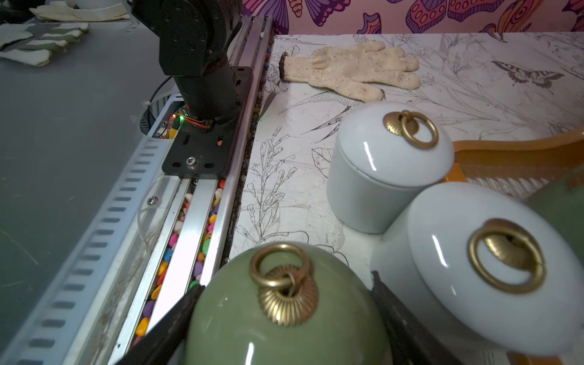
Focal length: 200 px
> Give me the depth of the point at 467,112.
[A] 17.0 cm [B] 27.0 cm
B
> how much further back is the point at 148,22 compared to the point at 458,269
[A] 3.1 cm [B] 4.8 cm [C] 7.4 cm
C
> What depth would a depth sensor at the camera report for the point at 248,64?
[A] 116.4 cm [B] 35.5 cm [C] 64.2 cm
B
> Can you see whether the point at 99,224 or the point at 169,107 is farther from the camera?
[A] the point at 99,224 [B] the point at 169,107
B
> What depth would a depth sensor at the camera report for the point at 373,114?
[A] 13.8 cm [B] 9.6 cm [C] 6.7 cm [D] 19.9 cm
A
> Measure the point at 248,64 to the point at 467,112, straight line.
[A] 33.4 cm [B] 72.2 cm
A
> What distance separates the point at 169,107 from the point at 148,22?
[A] 8.6 cm [B] 13.4 cm
B
